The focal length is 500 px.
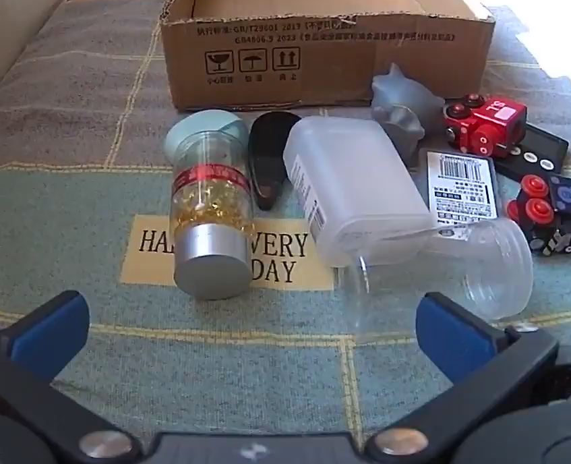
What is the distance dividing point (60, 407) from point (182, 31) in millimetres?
307

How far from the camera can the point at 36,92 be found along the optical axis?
37.9 centimetres

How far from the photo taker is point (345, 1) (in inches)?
19.66

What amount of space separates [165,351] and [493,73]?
0.385m

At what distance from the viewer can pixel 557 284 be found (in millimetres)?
279

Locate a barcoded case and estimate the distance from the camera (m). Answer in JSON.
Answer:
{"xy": [462, 186], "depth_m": 0.319}

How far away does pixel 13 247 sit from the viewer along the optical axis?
0.940 ft

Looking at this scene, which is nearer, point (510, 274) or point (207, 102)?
point (510, 274)

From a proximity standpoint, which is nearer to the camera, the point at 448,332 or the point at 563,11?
the point at 448,332

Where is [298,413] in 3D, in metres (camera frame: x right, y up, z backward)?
(0.007, -0.086, -0.229)

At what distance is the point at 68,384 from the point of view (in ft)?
0.752

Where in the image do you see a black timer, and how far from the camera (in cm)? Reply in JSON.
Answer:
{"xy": [538, 155], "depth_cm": 34.4}

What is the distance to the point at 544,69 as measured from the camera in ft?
1.475

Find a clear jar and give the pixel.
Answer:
[454, 270]

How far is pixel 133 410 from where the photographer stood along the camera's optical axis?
0.224 metres

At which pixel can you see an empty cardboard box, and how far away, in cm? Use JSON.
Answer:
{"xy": [327, 48], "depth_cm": 34.7}

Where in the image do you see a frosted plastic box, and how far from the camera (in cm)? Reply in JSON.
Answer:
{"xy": [352, 183], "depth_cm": 26.8}

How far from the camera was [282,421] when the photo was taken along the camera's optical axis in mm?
226

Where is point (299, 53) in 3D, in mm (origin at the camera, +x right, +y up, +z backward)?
(11, 128, -348)

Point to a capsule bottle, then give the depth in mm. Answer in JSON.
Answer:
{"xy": [209, 208], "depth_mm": 264}

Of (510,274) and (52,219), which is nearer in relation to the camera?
(510,274)

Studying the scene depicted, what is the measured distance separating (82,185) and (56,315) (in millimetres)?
232

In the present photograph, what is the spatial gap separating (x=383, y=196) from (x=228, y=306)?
101 millimetres
